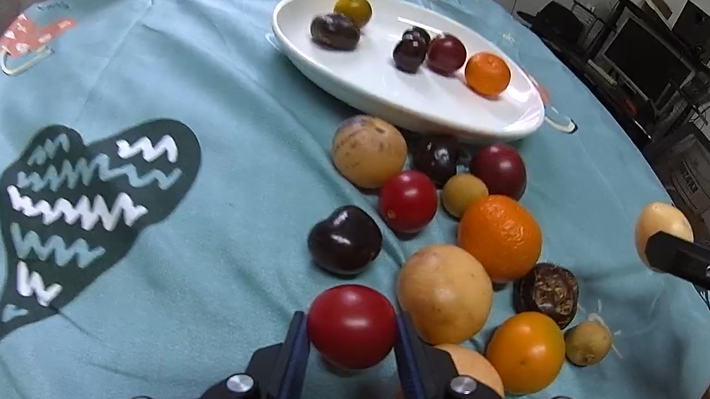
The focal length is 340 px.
Suppose the photo fades out column by column, beginning on the right. Is the blue patterned cloth @ <112, 208> gone before the middle of the picture?
No.
Turning the photo upside down by spinning it 180 degrees, on which side would the big orange @ <495, 230> appear, right or left?
Left.
